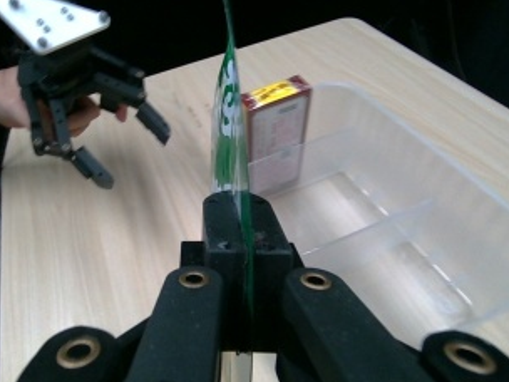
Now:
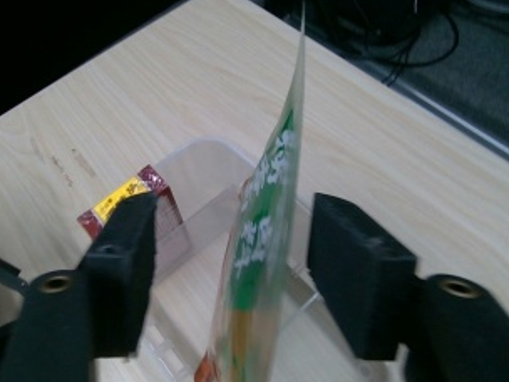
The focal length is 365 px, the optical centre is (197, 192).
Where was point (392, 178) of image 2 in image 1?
[496, 171]
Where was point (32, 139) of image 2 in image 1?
[174, 93]
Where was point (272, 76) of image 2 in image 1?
[389, 82]
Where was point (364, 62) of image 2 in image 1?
hidden
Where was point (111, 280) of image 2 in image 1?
on the gripper
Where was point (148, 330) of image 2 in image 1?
hidden
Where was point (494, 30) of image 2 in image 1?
out of view
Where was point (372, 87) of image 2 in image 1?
[486, 104]
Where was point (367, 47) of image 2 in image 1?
hidden
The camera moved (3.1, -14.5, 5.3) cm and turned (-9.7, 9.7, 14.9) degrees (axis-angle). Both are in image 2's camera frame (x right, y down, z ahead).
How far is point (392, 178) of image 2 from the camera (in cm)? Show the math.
Same point in image 1: (496, 171)
Lens distortion: small
Without the rotation = (496, 171) rotated by (9.7, -9.7, -14.9) degrees = (393, 50)
Parallax in y = 50 - 178 = -128 px
Pixels from centre = 50 - 192 = -142 px
Depth = (focal length * move down - pixels from centre * move ahead) / parallax = (365 * (-14.5) - (-142) * 5.3) / (-128) = (-5292.5 - (-752.6)) / (-128) = -4539.9 / (-128) = 35.5 cm
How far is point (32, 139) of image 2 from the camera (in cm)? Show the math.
Same point in image 1: (174, 93)
Lens distortion: small
Without the rotation = (174, 93) rotated by (9.7, -9.7, -14.9) degrees = (72, 38)
Parallax in y = 38 - 139 = -101 px
Pixels from centre = 38 - 192 = -154 px
Depth = (focal length * move down - pixels from centre * move ahead) / parallax = (365 * (-14.5) - (-154) * 5.3) / (-101) = (-5292.5 - (-816.2)) / (-101) = -4476.3 / (-101) = 44.3 cm
